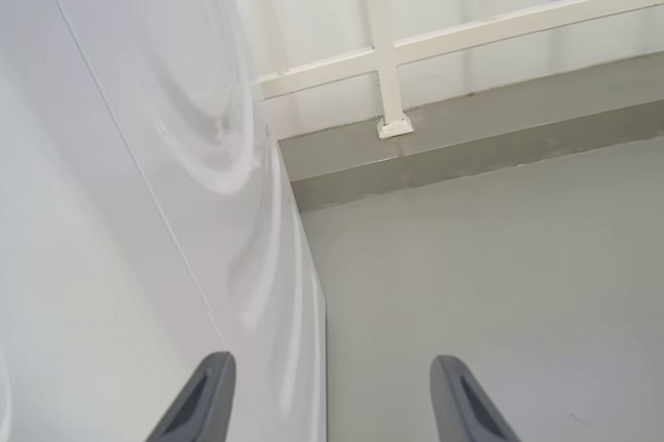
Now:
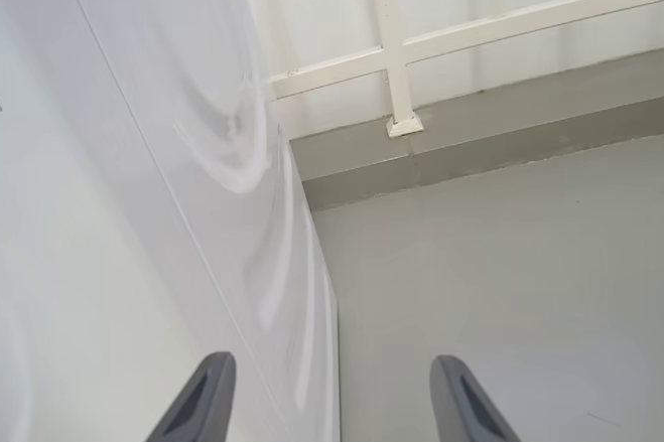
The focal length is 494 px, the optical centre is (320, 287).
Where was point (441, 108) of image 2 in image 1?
[432, 110]
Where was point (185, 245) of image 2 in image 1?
[168, 249]
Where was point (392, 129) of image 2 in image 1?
[382, 130]
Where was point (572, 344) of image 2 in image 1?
[557, 347]
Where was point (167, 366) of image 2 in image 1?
[148, 371]
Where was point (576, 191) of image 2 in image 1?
[564, 195]
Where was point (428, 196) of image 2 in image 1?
[418, 198]
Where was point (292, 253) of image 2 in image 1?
[279, 254]
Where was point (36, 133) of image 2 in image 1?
[14, 138]
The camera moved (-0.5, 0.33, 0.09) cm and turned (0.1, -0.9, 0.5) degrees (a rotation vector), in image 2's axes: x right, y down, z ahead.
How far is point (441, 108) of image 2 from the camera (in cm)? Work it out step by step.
In image 1: (432, 110)
Lens distortion: small
Without the rotation = (432, 110) rotated by (-0.1, 0.9, -0.5) degrees = (439, 109)
Disparity in x = 439 - 441 = -2 px, too small to triangulate
Estimated depth ≈ 106.9 cm
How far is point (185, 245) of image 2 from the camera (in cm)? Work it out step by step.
In image 1: (168, 249)
Lens distortion: small
Without the rotation = (168, 249) rotated by (-0.1, 0.9, -0.5) degrees = (176, 251)
Disparity in x = 176 - 185 = -9 px, too small to triangulate
Estimated depth ≈ 24.7 cm
